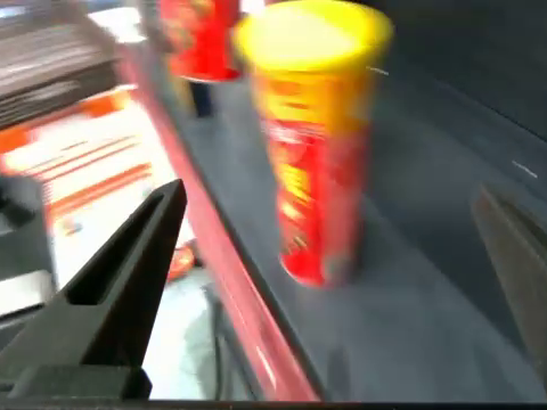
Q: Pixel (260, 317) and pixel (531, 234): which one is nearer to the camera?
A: pixel (531, 234)
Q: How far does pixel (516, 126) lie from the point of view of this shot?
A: 354 mm
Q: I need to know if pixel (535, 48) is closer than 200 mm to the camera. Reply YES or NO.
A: NO
